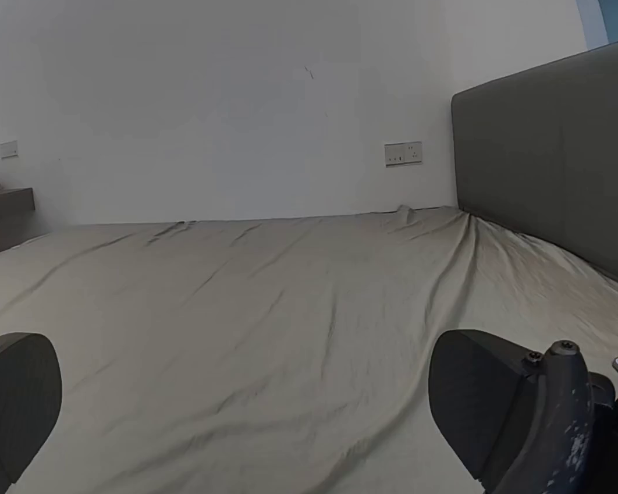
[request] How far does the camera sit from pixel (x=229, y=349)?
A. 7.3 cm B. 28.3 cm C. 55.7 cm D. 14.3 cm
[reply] C
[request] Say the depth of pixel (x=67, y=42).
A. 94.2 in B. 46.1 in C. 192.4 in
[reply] B
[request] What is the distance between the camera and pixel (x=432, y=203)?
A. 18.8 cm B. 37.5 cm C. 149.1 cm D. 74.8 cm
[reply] C
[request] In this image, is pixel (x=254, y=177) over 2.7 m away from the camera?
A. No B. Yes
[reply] A
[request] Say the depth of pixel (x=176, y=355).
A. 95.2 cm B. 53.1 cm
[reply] B
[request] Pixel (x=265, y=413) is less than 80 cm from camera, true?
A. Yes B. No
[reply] A
